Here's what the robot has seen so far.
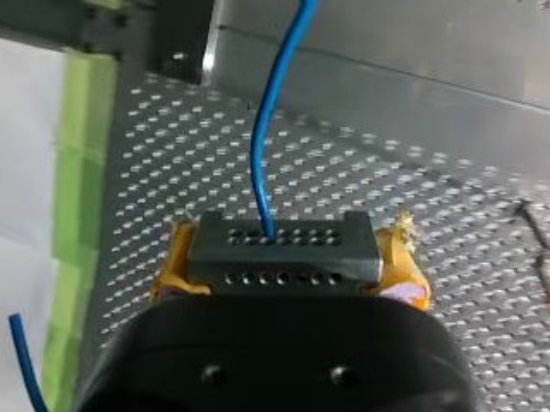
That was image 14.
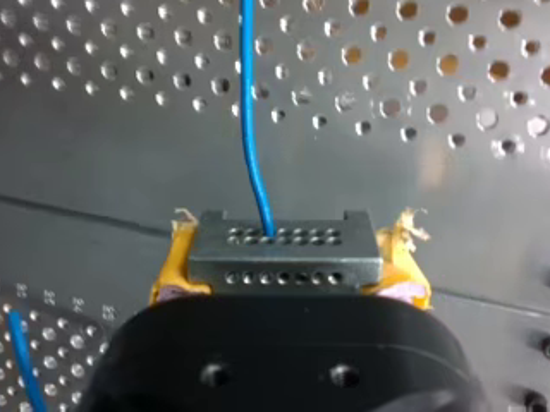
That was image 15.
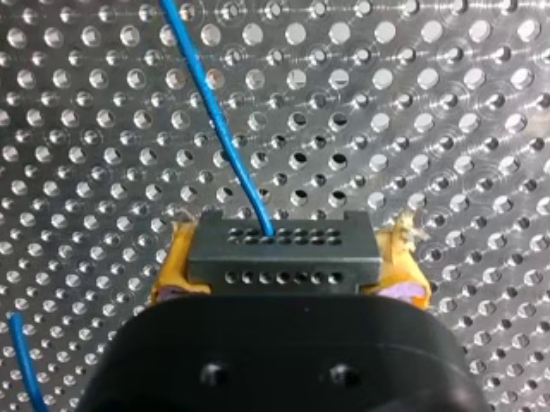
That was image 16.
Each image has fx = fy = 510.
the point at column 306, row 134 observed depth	252 mm
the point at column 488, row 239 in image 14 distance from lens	428 mm
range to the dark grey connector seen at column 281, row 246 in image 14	115 mm
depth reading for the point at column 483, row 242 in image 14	430 mm
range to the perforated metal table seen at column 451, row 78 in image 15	214 mm
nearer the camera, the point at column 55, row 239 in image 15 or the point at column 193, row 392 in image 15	The point at column 193, row 392 in image 15
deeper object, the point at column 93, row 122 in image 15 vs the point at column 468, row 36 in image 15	The point at column 93, row 122 in image 15
